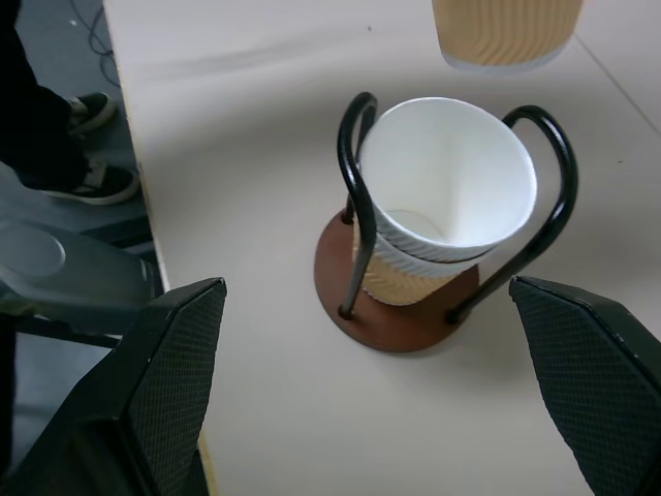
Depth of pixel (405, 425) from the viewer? Around 23.1 centimetres.
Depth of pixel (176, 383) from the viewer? Around 7.2 centimetres.
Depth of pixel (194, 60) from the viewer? Around 33.7 centimetres.
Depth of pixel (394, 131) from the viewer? Around 18.4 centimetres.
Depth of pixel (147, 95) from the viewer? Around 31.9 centimetres.
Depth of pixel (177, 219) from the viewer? Around 27.7 centimetres.
